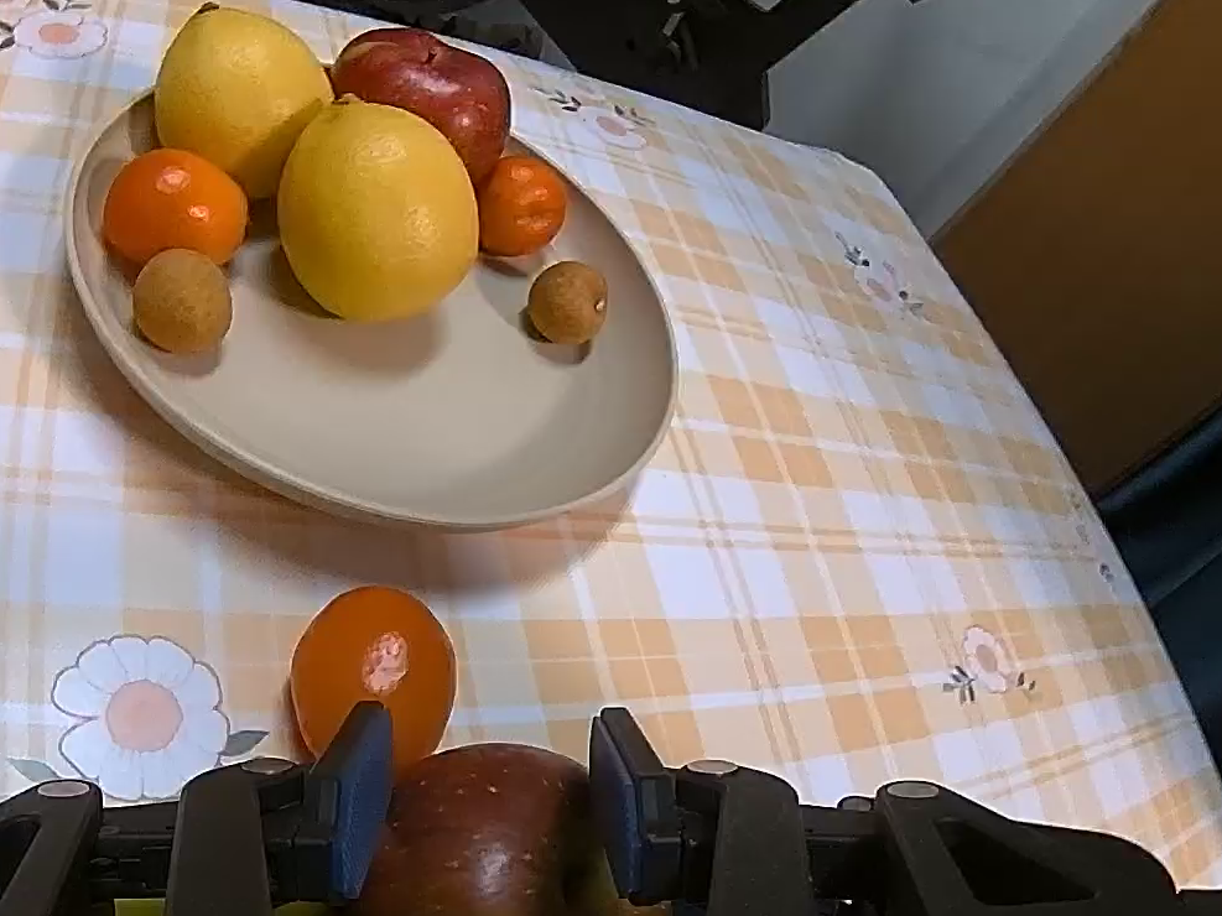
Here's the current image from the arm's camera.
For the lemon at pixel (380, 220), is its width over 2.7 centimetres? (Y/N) Y
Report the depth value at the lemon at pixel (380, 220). 24 centimetres
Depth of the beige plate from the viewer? 27 centimetres
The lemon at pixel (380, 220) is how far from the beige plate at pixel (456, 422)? 6 centimetres
